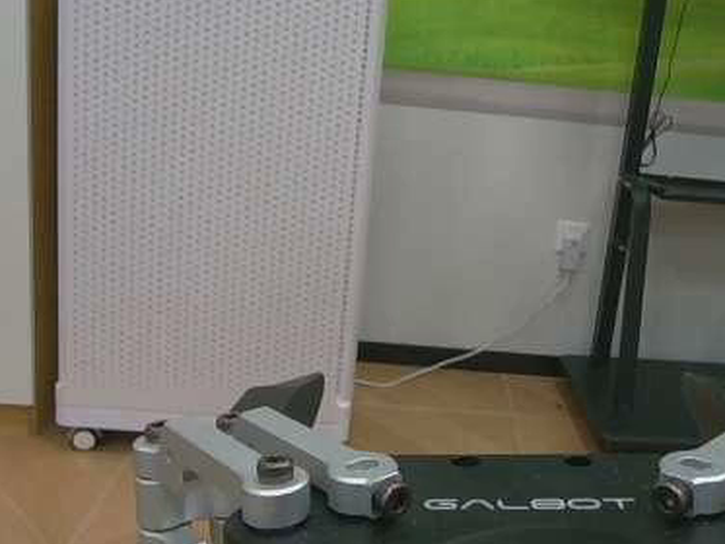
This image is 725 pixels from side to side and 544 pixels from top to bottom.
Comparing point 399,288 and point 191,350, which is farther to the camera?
point 399,288

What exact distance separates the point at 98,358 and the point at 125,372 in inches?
2.21

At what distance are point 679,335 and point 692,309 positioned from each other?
79 mm

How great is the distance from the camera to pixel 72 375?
1.56m

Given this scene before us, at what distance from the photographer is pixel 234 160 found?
55.46 inches

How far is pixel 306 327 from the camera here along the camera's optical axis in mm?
1498

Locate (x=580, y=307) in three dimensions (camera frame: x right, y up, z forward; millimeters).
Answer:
(583, -98, 1997)

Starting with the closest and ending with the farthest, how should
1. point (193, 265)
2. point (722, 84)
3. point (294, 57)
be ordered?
point (294, 57)
point (193, 265)
point (722, 84)

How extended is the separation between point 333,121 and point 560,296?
0.91 metres

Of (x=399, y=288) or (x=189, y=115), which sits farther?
(x=399, y=288)

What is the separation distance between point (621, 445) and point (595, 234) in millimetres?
624

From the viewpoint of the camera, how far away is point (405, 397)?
74.58 inches

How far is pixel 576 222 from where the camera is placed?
75.82 inches

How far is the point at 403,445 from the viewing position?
66.44 inches

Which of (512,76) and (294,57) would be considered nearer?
(294,57)

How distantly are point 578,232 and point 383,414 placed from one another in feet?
2.20

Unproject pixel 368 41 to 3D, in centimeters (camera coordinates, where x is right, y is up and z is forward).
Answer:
(1.1, 40.6, 132.7)

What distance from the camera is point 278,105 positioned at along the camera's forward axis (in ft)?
4.50

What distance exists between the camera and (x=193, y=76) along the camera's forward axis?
4.486ft

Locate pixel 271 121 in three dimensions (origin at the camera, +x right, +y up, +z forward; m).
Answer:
(-0.160, 0.270, 1.382)

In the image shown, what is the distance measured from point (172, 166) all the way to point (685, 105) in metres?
1.24

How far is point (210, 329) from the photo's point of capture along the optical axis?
1.51 meters

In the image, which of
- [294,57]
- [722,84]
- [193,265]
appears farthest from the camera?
[722,84]
